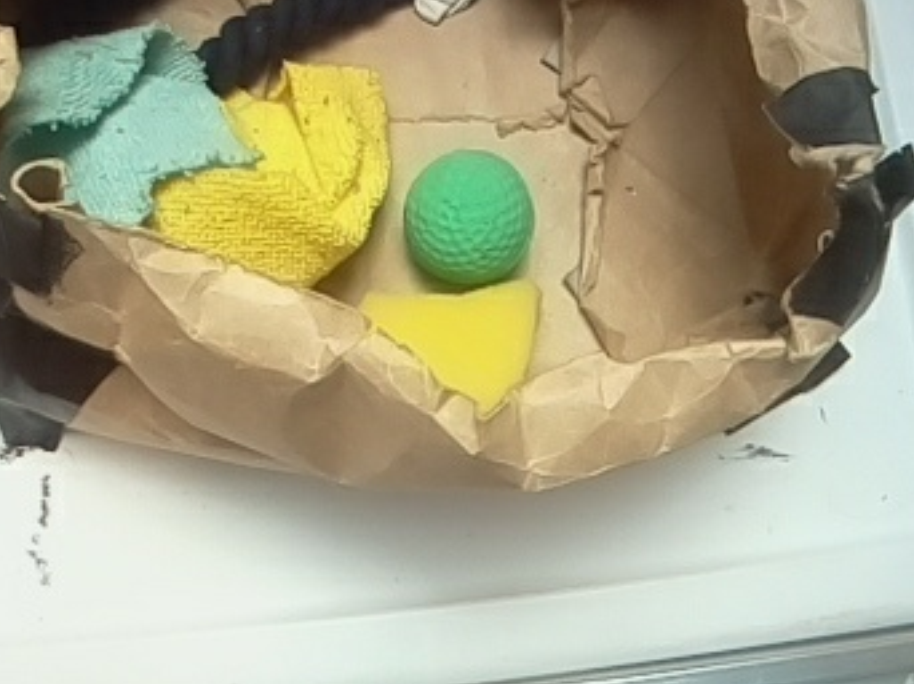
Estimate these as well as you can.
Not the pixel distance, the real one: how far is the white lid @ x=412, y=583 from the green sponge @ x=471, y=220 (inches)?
Best guess: 4.4 inches.

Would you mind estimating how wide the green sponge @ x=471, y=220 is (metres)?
That'd be about 0.039 metres.

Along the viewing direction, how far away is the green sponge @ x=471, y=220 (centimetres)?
Approximately 26.0 centimetres.

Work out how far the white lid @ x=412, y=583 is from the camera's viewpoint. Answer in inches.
About 11.0 inches from the camera.

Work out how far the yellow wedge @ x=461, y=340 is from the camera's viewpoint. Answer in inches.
Estimated at 10.2 inches.

